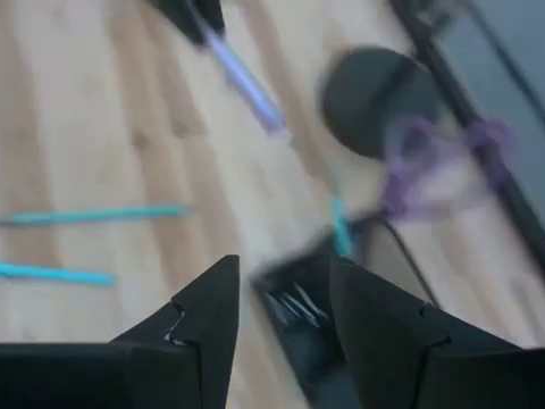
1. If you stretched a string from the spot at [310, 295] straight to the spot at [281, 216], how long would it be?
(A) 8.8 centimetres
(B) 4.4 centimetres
(A) 8.8 centimetres
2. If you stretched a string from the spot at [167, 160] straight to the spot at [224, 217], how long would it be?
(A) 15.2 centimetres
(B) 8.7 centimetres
(B) 8.7 centimetres
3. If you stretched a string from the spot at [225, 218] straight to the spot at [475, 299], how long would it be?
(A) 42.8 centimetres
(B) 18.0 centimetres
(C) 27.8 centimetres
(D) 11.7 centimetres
(C) 27.8 centimetres
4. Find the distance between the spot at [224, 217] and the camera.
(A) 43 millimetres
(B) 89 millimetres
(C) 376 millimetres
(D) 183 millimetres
(C) 376 millimetres
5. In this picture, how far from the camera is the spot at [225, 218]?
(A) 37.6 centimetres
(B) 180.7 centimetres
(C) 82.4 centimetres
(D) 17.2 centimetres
(A) 37.6 centimetres
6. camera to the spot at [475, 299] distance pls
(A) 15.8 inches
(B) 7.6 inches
(A) 15.8 inches
